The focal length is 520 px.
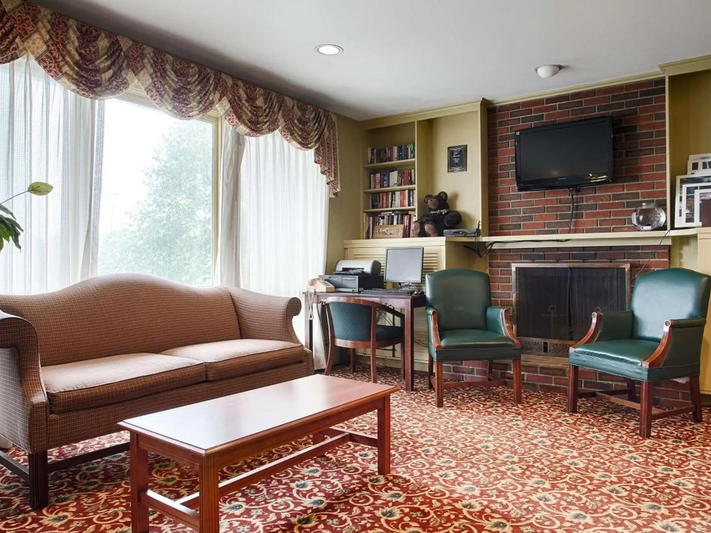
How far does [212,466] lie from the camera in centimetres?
165

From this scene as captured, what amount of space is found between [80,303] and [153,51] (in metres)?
1.63

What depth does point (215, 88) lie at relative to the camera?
3.66 metres

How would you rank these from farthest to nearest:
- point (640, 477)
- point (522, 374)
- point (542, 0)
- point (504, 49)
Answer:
1. point (522, 374)
2. point (504, 49)
3. point (542, 0)
4. point (640, 477)

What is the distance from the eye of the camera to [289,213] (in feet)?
14.5

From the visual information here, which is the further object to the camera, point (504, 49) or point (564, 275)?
point (564, 275)

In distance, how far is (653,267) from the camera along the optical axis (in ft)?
12.5

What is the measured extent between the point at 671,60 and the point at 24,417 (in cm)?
433

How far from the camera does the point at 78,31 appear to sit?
2946mm

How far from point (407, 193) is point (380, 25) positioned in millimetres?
2040

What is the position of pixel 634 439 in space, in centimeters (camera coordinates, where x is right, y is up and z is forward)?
(155, -96, 278)

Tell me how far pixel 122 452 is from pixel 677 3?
12.2 ft

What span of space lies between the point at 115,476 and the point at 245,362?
0.84 m

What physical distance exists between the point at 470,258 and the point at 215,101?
99.4 inches

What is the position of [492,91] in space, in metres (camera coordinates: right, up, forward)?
(1.14, 1.45, 4.22)

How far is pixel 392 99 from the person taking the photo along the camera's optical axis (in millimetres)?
4438

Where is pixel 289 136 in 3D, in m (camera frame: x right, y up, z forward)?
(-0.53, 1.07, 4.27)

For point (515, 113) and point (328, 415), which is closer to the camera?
point (328, 415)

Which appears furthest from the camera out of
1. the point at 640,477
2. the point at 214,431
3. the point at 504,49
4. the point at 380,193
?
the point at 380,193

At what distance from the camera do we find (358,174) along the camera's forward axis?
5.19m

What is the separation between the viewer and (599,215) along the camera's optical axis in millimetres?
4087

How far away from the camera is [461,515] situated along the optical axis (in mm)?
1956

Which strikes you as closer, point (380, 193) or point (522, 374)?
point (522, 374)
